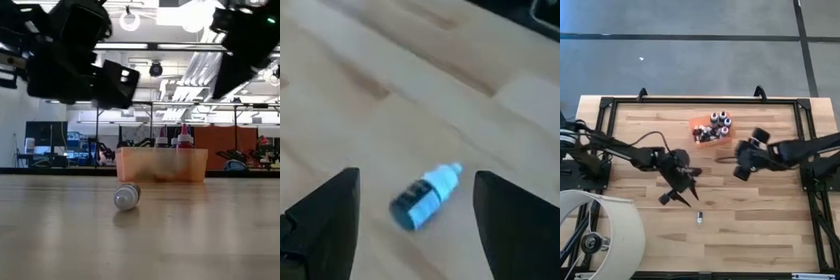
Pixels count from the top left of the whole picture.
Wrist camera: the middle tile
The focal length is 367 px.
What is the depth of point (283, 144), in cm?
26.2
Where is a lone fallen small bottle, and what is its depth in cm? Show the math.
Position in the image: (425, 195)
Edge pixels: (417, 180), (441, 206)
Apparent size = sqrt((441 - 417)**2 + (206 - 180)**2) = 35 px
Actual size ~ 2.1 cm
Distance = focal length * actual size / apparent size = 367 * 2.1 / 35 = 22.0 cm
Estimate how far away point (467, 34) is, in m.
0.348
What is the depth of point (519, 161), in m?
0.247
